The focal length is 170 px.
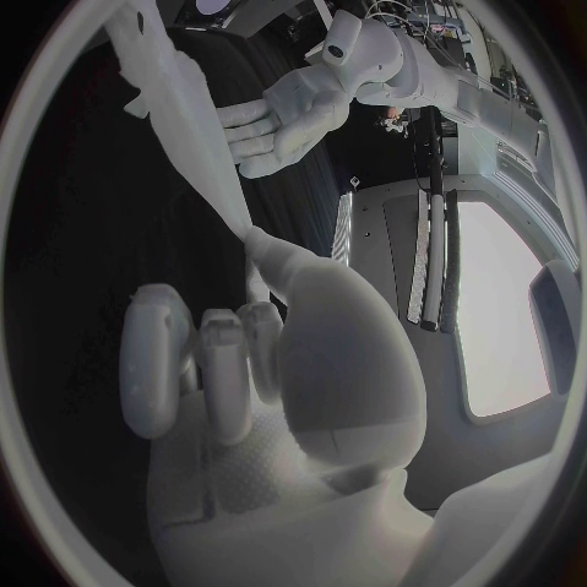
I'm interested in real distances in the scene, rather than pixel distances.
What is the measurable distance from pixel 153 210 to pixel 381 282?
1601mm

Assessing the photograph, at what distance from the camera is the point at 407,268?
132.8 cm

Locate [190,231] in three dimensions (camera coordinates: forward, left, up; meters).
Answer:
(0.492, 0.356, 0.174)

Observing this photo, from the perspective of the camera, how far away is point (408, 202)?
1.699 meters

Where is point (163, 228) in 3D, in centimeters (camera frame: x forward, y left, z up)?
(40.9, 40.7, 16.4)

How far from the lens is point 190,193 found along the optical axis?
487 mm

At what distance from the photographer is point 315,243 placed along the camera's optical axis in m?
1.437

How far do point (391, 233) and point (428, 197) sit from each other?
137.2 cm

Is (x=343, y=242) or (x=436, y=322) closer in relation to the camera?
(x=436, y=322)

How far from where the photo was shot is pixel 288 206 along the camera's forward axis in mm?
1078

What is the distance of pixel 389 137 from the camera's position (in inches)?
64.73

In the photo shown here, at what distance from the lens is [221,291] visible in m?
0.600

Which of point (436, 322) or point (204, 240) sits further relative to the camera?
point (204, 240)

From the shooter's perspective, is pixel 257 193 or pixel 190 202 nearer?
pixel 190 202

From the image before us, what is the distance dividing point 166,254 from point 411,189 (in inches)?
105.52

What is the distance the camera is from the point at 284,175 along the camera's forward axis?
104.5 centimetres

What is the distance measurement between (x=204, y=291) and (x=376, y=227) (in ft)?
6.085

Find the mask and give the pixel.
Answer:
(184, 110)
